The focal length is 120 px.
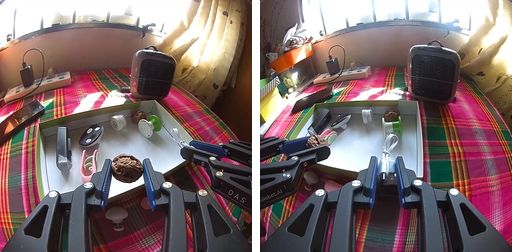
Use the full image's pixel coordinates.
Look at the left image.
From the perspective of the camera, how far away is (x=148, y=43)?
46.6cm

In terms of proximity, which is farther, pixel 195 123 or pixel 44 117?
pixel 195 123

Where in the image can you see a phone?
(17, 122)

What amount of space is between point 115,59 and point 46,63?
30.7cm

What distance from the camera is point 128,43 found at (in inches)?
17.52

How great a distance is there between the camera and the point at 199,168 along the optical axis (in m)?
0.185

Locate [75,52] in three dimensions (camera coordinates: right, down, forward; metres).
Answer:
(-0.208, -0.307, 0.393)

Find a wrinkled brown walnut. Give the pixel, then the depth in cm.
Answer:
[138, 116], 22.7 cm

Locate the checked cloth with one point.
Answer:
(10, 174)

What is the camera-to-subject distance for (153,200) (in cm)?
6.7

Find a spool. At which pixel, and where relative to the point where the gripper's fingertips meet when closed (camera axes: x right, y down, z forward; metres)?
(149,126), offset (0.039, -0.041, 0.073)

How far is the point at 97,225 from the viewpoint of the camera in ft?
0.347

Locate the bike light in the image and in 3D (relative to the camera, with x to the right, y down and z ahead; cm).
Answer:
(63, 149), at (-8.7, 3.2, 14.8)

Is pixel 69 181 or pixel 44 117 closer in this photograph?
pixel 69 181

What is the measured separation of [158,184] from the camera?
7.7 cm

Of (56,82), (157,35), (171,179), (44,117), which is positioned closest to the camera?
(171,179)

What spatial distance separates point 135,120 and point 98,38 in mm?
411

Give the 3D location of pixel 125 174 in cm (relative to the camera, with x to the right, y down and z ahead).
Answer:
(0.0, 4.4, 10.3)

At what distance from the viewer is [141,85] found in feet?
0.935

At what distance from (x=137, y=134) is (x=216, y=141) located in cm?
21.7

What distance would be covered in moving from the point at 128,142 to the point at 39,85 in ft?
1.069

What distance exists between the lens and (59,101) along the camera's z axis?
10.58 inches

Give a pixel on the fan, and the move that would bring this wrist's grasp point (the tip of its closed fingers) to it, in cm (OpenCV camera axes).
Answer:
[152,75], offset (6.3, -16.5, 14.3)
